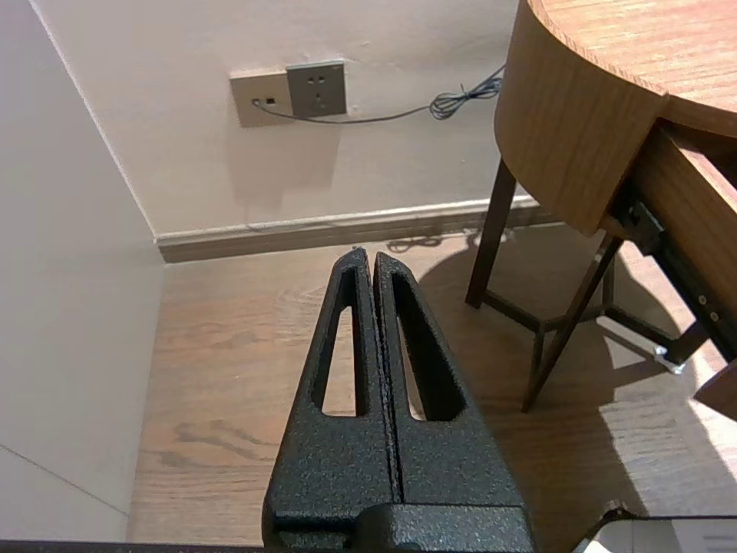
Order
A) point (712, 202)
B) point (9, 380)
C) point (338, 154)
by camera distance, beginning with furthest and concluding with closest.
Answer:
1. point (338, 154)
2. point (9, 380)
3. point (712, 202)

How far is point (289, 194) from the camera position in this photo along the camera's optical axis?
3.156 ft

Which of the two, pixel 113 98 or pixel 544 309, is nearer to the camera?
pixel 113 98

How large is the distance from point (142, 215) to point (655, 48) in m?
0.841

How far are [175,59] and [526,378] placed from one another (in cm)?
75.7

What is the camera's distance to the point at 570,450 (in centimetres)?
81.0

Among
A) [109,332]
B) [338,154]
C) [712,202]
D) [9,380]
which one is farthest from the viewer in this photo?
[338,154]

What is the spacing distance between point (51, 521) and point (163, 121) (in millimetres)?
591

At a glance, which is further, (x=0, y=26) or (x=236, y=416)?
(x=236, y=416)

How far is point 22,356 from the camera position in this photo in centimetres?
54.1

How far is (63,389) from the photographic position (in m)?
0.613

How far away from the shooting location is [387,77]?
0.798 m

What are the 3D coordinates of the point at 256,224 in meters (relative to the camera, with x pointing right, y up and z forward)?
(-0.227, 0.104, 1.011)

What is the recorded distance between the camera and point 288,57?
2.454 ft

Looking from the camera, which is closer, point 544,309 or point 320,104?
point 320,104

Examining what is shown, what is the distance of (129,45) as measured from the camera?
27.47 inches

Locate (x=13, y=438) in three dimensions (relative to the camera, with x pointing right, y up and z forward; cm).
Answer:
(-38.3, -17.5, 51.2)

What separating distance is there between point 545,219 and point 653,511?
0.576 m

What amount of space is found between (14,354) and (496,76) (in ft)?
2.558

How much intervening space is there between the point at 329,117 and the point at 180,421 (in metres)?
0.565

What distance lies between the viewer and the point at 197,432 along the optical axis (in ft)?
2.667

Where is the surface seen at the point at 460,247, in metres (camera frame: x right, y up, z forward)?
(0.187, 0.058, 1.065)

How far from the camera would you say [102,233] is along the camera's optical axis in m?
0.765
